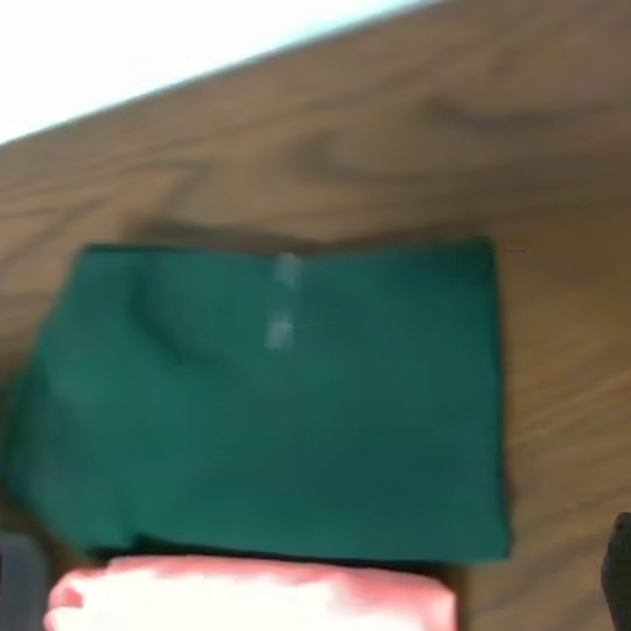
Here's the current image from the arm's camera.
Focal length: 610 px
[request] Is the green shirt located at (x=268, y=394) small enough across to fit a 10in opening? Yes or no?
[reply] Yes.
[request] Sanity check: how long is the green shirt located at (x=268, y=394) really?
[reply] It measures roughly 10.2in.
[request] What's the depth to the green shirt located at (x=268, y=394)?
[reply] Depth: 12.0in.
